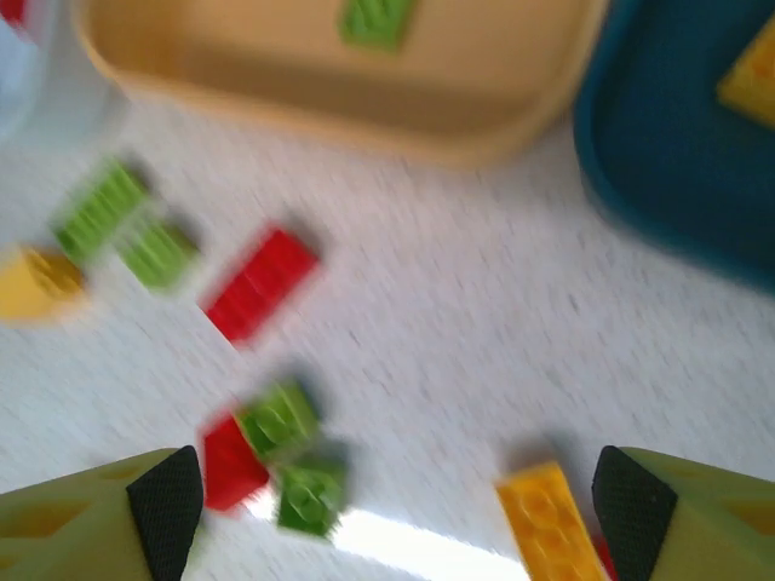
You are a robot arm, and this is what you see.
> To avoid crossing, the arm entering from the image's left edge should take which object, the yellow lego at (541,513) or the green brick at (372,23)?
The green brick.
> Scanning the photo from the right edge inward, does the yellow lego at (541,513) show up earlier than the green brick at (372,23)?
Yes.
